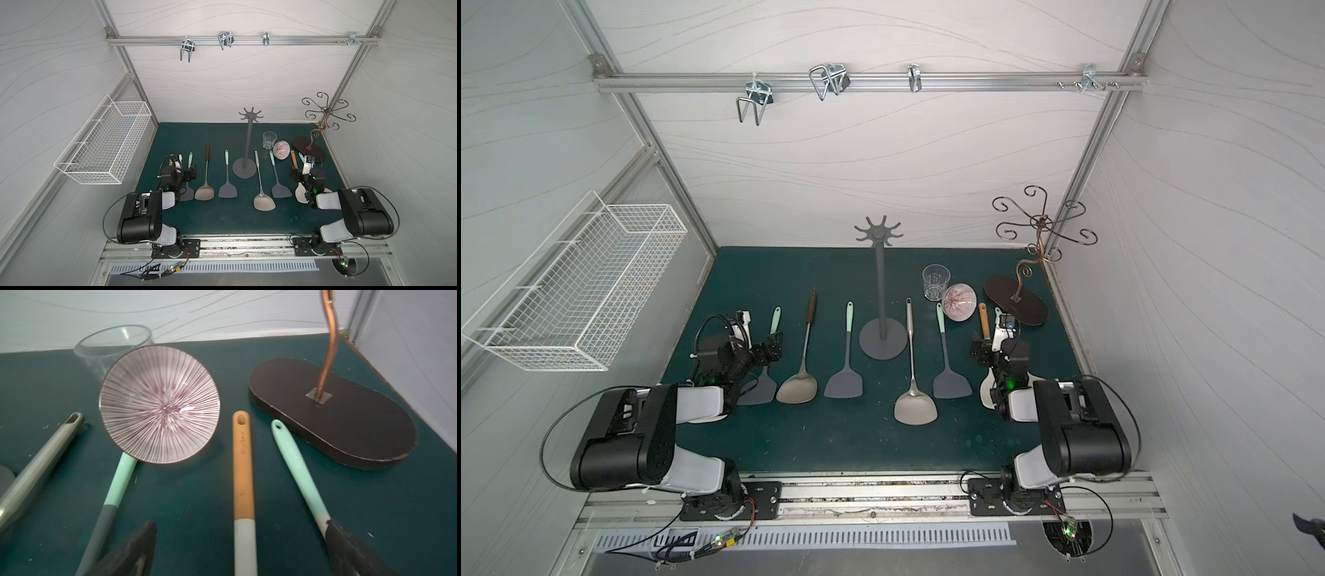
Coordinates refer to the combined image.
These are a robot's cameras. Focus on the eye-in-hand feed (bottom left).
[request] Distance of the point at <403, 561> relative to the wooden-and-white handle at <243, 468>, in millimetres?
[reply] 144 mm
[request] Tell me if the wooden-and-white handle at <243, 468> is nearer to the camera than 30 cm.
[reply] yes
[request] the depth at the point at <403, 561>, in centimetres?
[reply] 12.8 cm
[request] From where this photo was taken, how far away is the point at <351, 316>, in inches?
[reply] 14.3 in
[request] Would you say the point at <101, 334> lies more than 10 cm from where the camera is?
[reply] yes
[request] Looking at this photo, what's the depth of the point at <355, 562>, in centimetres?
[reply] 7.0 cm
